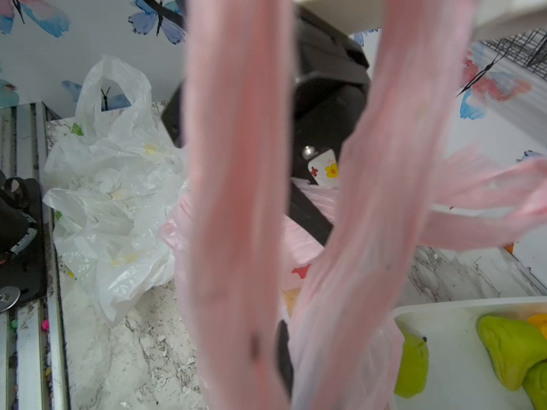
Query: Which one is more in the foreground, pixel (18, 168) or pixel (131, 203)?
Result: pixel (131, 203)
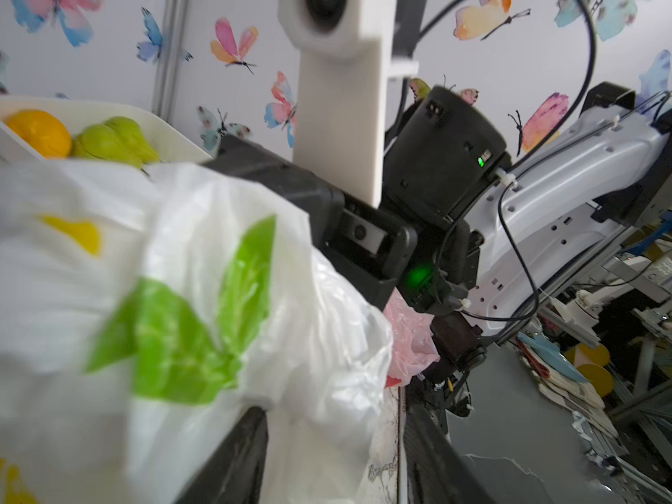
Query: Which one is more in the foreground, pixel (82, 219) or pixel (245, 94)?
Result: pixel (82, 219)
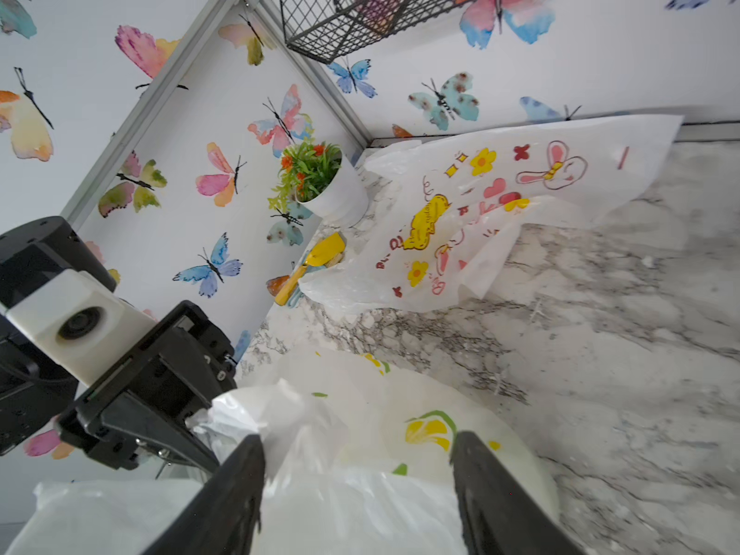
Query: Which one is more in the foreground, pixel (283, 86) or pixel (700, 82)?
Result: pixel (700, 82)
